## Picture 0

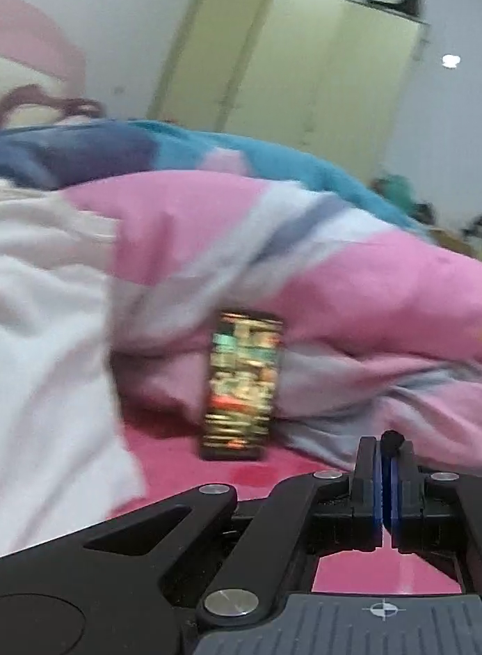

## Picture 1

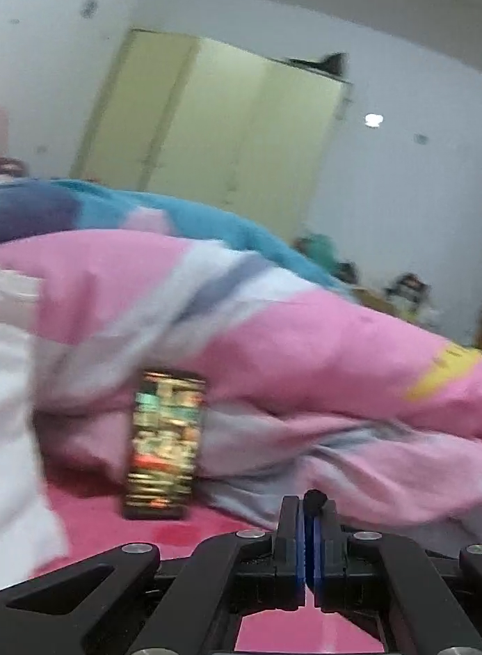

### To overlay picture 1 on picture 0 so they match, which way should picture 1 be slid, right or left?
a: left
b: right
b

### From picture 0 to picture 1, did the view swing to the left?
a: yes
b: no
b

